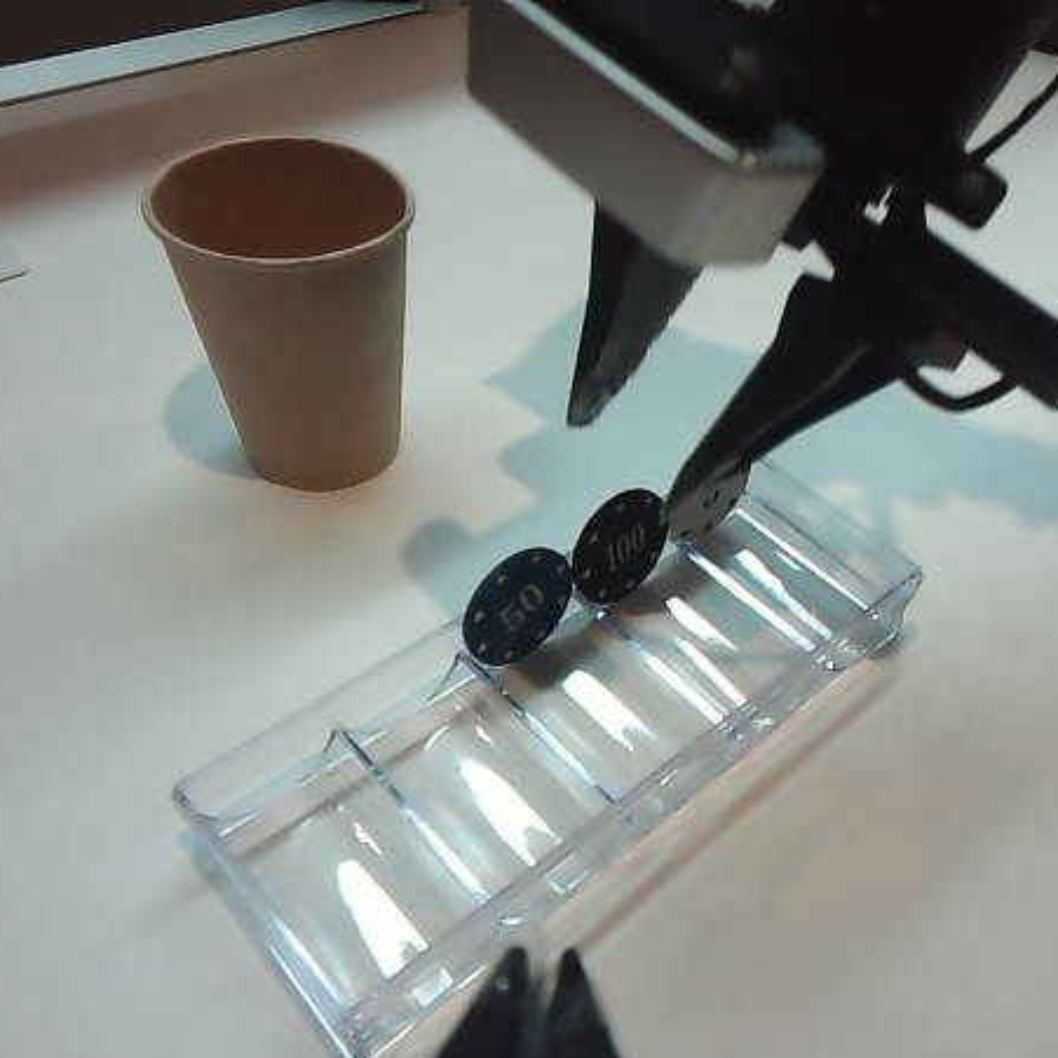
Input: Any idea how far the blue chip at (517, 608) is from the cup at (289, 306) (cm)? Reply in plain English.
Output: The blue chip at (517, 608) and the cup at (289, 306) are 10.4 cm apart.
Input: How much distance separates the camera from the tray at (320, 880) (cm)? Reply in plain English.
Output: The distance from the camera to the tray at (320, 880) is 26.1 cm.
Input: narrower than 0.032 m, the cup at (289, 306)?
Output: No.
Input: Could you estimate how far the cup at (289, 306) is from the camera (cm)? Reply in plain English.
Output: The range from the camera to the cup at (289, 306) is 29.5 cm.
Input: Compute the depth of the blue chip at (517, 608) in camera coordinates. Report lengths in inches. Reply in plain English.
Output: The z-distance from the camera to the blue chip at (517, 608) is 11.8 in.
